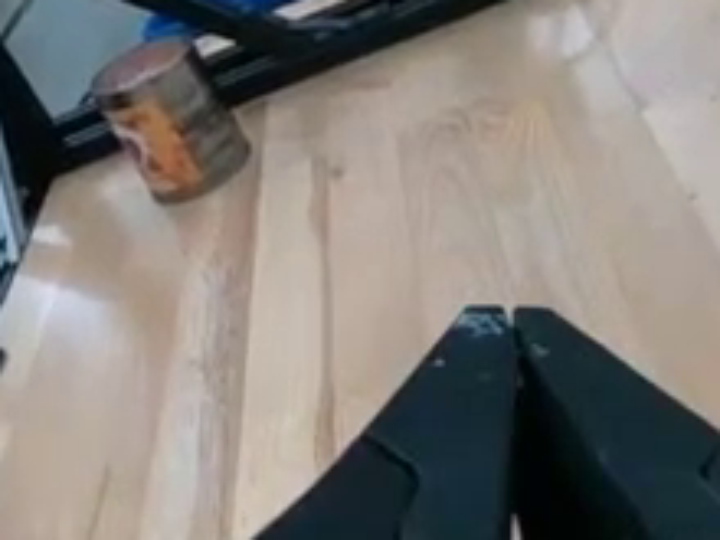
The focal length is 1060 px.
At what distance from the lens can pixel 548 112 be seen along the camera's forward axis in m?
0.62

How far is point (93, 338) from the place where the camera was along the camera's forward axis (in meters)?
0.63

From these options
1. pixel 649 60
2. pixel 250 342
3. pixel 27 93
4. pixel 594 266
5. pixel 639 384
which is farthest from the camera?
pixel 27 93

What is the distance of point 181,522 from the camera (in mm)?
478

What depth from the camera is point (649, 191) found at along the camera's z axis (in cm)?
52.1

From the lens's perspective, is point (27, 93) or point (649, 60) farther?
point (27, 93)

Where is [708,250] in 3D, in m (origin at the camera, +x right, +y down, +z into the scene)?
(0.157, -0.009, 0.471)

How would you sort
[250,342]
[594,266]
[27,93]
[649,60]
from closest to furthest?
[594,266] < [250,342] < [649,60] < [27,93]

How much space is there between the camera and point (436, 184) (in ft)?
1.99

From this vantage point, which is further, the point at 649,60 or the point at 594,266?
the point at 649,60

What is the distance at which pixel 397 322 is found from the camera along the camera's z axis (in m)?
0.52

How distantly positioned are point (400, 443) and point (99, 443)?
0.49 metres

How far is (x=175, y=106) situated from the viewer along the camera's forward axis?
684mm

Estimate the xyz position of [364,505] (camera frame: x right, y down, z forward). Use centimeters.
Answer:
(0.0, 1.4, 6.6)

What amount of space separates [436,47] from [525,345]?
0.68 m

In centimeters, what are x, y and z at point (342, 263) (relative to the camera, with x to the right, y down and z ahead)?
(-0.9, -0.4, 58.4)

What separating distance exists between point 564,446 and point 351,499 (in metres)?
0.02

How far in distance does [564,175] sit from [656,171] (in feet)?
0.17

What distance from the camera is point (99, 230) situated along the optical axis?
0.73 m

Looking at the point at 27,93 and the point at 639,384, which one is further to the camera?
the point at 27,93

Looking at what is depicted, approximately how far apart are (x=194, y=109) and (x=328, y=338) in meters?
0.23

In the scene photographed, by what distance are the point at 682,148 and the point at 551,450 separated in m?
0.48

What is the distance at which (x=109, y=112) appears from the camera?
689mm
